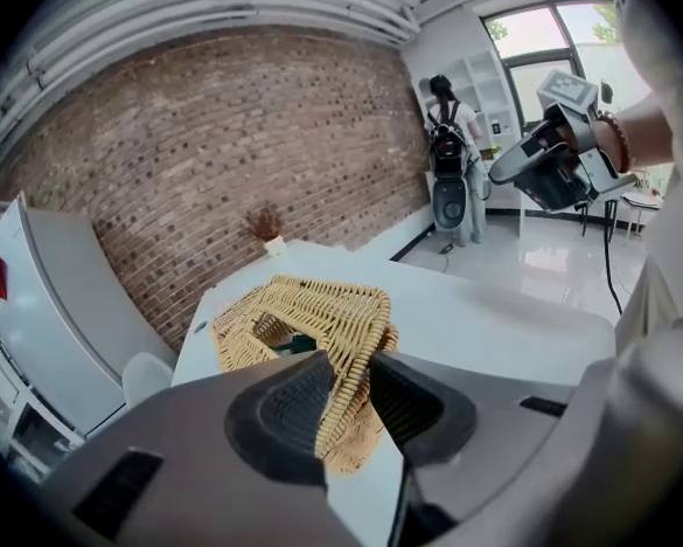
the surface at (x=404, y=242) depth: 190.3cm
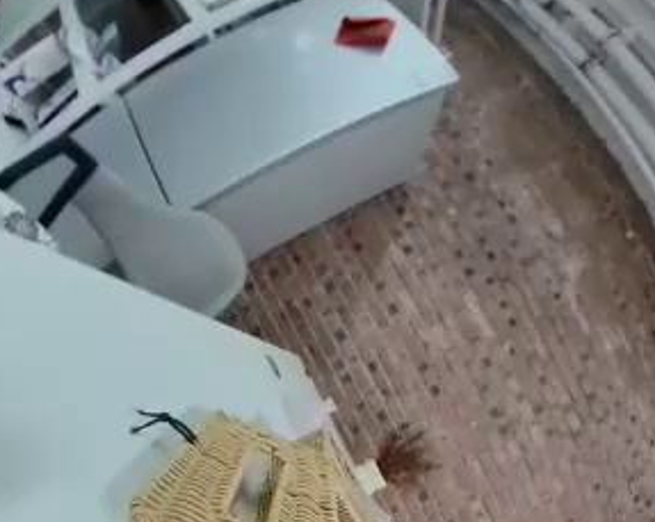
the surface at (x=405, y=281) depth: 138.5cm
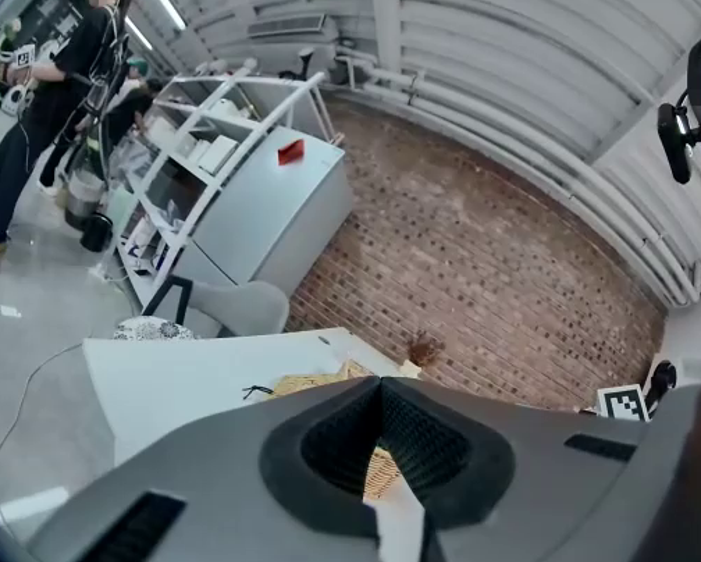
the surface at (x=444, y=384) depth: 125.7cm
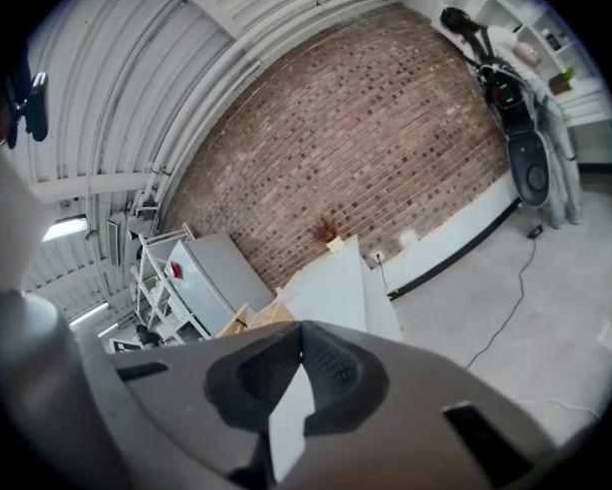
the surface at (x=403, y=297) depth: 119.5cm
